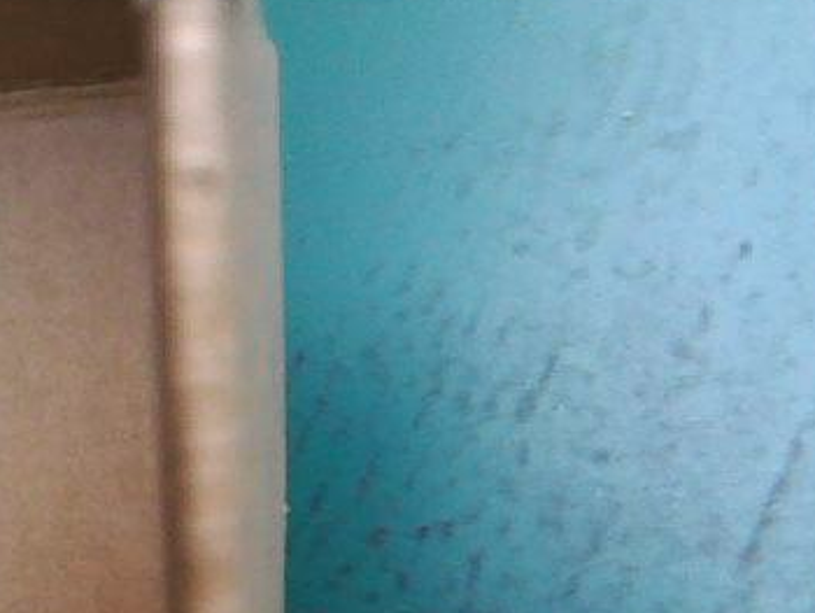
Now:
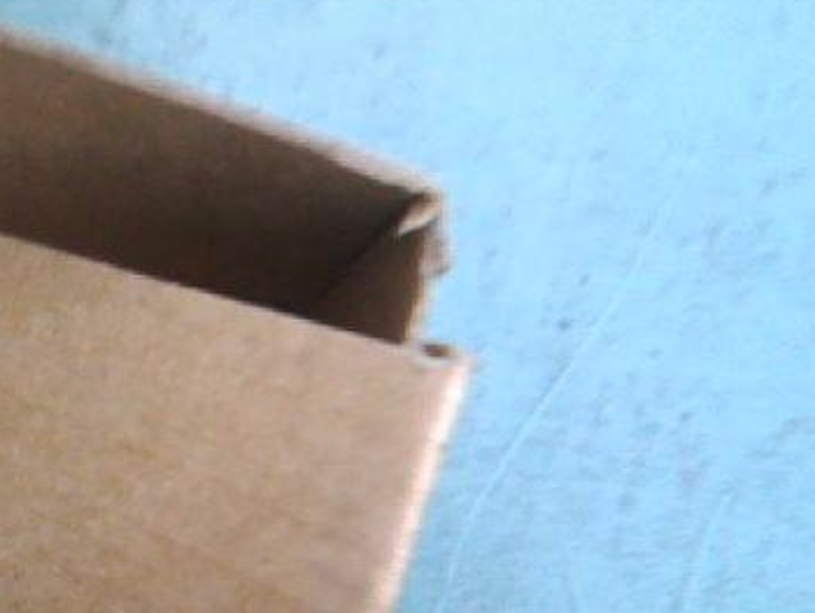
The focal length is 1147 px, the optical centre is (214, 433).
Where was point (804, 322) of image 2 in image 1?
out of view
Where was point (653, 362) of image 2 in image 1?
out of view
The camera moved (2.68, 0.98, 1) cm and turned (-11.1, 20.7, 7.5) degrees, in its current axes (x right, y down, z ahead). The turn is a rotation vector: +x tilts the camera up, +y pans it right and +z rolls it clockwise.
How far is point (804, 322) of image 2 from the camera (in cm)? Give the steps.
Match in image 1: out of view, so can't triangulate
Estimated depth ≈ 23.3 cm
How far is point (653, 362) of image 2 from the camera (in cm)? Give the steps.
Match in image 1: out of view, so can't triangulate
Estimated depth ≈ 23.3 cm
